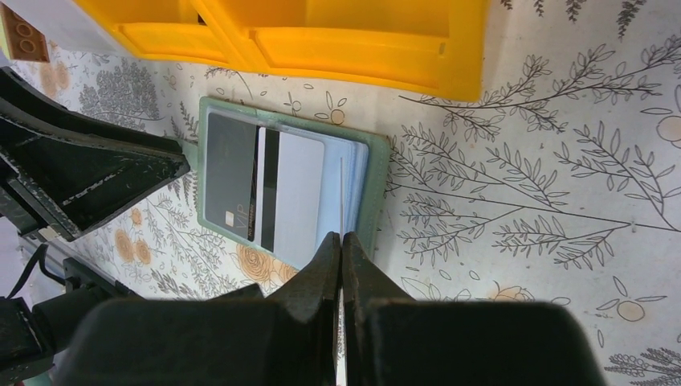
**Looking at this photo, what's the depth of the surface at [401, 245]?**
about 7.9 inches

**From where the camera sits, does the surface at [330, 363] lie nearer than the surface at [116, 36]? Return a boolean.**
true

**depth from camera for the surface at [429, 150]**
about 7.1 inches

**The surface at [333, 165] is it farther from camera than the surface at [173, 234]? Return a boolean.**
false

**Find the distance between the surface at [401, 245] and the surface at [429, 150].**
about 2.2 inches

**Depth reading at the surface at [10, 253]?**
about 23.9 inches

**Let me check the distance from the surface at [173, 234] to the surface at [10, 253].**
about 20.1 inches

